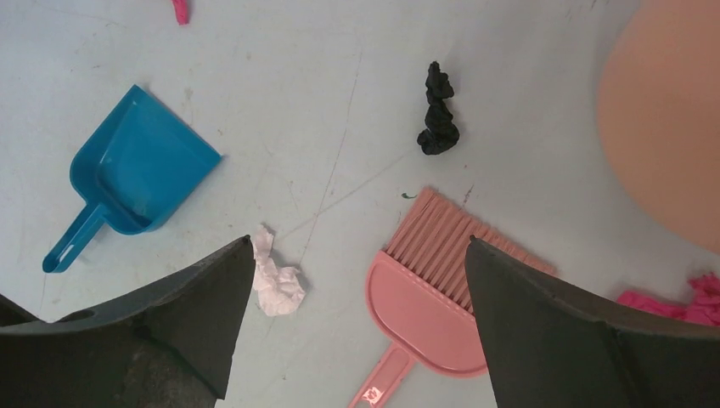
Prompt: Report the depth value at the white scrap at pixel x=276, y=281.
Response: Approx. 302 mm

Prompt: Report the depth value at the pink hand brush at pixel x=434, y=289.
Response: Approx. 284 mm

Prompt: Report the depth value at pixel x=179, y=280.
Response: Approx. 97 mm

Prompt: Report the depth value at the dark wad at pixel x=437, y=115.
Response: Approx. 290 mm

